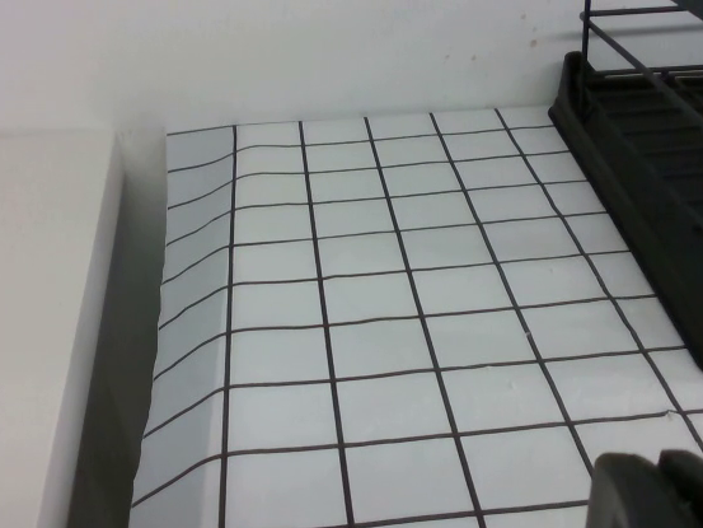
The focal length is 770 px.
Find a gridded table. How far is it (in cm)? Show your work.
Location: (364, 382)
Endpoints: (158, 358), (689, 358)
Apparent span = 689 - 158 = 531 px
Real span ≈ 25.9 cm
Depth = focal length × real span / apparent span = 770 × 25.9 / 531 = 37.6 cm
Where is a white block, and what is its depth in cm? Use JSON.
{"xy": [20, 356], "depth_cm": 38.0}
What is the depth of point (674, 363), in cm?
37.3
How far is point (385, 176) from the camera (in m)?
0.522
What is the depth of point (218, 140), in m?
0.564
